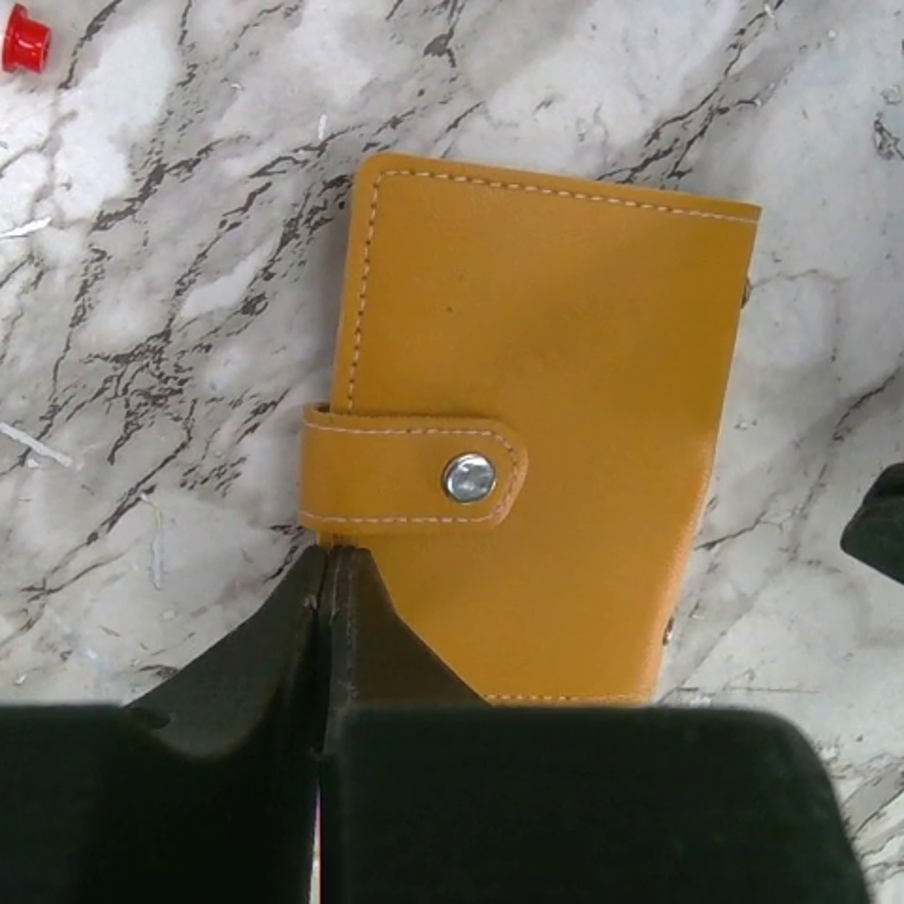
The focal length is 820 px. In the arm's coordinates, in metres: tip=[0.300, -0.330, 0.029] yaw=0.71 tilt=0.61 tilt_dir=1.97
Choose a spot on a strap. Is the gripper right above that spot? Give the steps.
Strap: at (377, 460)
Where the gripper would land: (318, 533)
Error right in the image ≈ 0.008 m
Error up in the image ≈ 0.019 m
Image right, in the arm's axes = (cos(yaw), sin(yaw)) = (cos(0.71), sin(0.71)) = (0.758, 0.652)
Image up, in the arm's axes = (-sin(yaw), cos(yaw)) = (-0.652, 0.758)
Move = error right * image right + error up * image up = 0.008 * (0.758, 0.652) + 0.019 * (-0.652, 0.758) = (-0.006, 0.020) m
Goal = tip + move = (0.300, -0.330) + (-0.006, 0.020) = (0.294, -0.310) m
Distance to move = sqrt((-0.006)^2 + 0.020^2) = 0.021 m
Lined up (within 0.02 m)? 0.021 >= 0.02, so no
